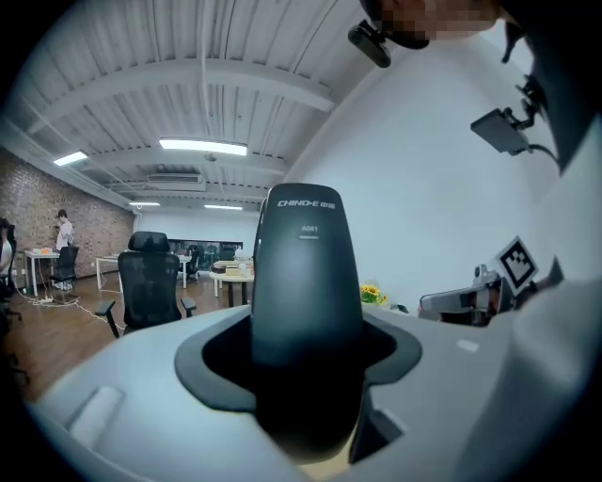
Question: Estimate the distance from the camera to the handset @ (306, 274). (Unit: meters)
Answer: around 0.08 meters

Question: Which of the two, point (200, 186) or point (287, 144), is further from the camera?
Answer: point (200, 186)

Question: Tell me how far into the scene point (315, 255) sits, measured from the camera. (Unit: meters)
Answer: around 0.08 meters

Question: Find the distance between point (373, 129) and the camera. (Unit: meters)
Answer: around 0.93 meters

